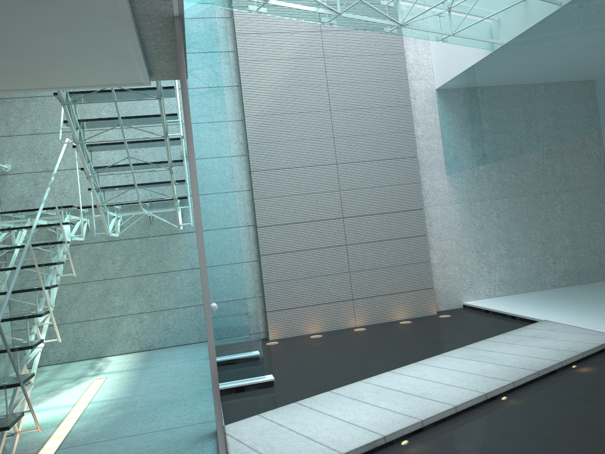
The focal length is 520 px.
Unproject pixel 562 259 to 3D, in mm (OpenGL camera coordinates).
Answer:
(3331, -652, -6702)

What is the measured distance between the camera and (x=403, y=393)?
3.25 meters

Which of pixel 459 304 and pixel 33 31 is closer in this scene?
pixel 33 31

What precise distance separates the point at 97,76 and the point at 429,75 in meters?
4.70

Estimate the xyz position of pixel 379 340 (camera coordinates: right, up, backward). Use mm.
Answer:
(749, -1281, -5085)

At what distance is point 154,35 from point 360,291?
13.7 feet

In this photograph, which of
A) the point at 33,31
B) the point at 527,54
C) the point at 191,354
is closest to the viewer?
the point at 33,31

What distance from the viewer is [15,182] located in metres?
5.48

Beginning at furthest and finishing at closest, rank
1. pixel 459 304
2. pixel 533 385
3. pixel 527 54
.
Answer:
pixel 459 304 > pixel 527 54 > pixel 533 385

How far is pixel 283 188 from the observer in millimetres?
5863

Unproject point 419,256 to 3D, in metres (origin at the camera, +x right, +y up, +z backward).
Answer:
(1.37, -0.56, -6.12)

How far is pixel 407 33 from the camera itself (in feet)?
14.9

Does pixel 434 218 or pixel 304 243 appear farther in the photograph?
pixel 434 218

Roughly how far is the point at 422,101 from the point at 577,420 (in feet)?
14.7

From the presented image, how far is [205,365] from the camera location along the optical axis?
4.65 m

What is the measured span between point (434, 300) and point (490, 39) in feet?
9.56

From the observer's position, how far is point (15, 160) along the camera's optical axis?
549 centimetres

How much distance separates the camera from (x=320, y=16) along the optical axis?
13.3ft

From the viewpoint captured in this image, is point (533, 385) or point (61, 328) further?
point (61, 328)

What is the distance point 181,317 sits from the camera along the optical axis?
571cm

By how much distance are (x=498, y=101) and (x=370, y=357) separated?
9.28ft

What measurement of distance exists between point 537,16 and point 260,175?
309 cm

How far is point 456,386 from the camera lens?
3279 mm
